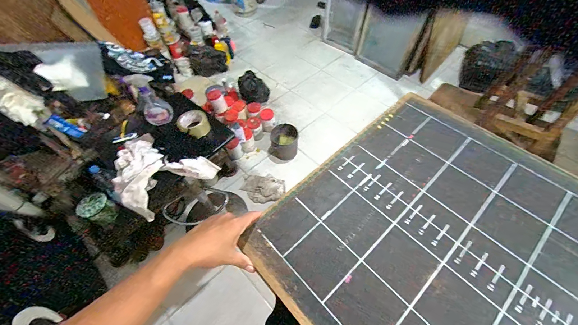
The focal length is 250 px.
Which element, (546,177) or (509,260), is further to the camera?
(546,177)

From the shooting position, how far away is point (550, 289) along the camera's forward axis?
1.359 feet

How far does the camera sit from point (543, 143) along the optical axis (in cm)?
145.7

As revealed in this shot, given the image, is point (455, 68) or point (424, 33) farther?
point (455, 68)

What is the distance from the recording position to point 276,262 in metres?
0.46

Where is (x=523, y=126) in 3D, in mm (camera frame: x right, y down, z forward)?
(1393, -215, 1516)

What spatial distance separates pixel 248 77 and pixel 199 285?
1488 millimetres

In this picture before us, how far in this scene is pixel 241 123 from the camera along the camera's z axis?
188.0 centimetres

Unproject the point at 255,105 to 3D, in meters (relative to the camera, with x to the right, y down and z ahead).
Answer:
(-0.255, -0.438, 1.957)

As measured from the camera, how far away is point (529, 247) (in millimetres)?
455

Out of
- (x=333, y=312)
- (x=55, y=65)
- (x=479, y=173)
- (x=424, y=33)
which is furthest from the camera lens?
(x=424, y=33)

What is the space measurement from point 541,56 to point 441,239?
164.2 cm

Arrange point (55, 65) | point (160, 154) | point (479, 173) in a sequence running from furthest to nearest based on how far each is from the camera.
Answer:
point (55, 65) → point (160, 154) → point (479, 173)

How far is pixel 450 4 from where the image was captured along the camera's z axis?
1.79 m

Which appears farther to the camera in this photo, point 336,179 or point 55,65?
point 55,65

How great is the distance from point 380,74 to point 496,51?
2.948 feet

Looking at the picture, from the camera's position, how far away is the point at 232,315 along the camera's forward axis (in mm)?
1289

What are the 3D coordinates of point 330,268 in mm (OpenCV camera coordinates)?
(73, 189, 453)

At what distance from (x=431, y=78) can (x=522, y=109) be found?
0.93 metres

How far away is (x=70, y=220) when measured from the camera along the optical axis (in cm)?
117.6

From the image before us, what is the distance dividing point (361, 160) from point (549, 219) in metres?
0.36

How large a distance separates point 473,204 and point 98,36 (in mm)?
1832

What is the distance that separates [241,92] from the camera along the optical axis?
6.739 ft
